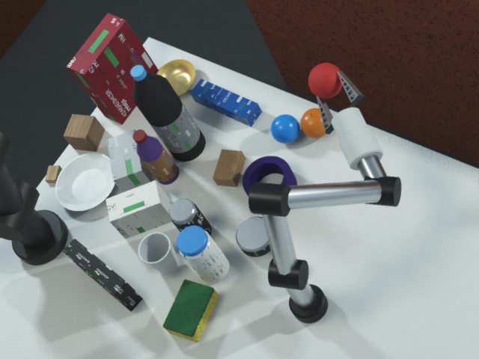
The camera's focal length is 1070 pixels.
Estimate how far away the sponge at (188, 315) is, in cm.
223.4
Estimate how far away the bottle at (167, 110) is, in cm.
235.9
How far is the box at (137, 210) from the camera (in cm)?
245.8
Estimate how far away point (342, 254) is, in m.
2.245
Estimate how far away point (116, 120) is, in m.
2.599
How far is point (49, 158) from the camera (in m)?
3.562
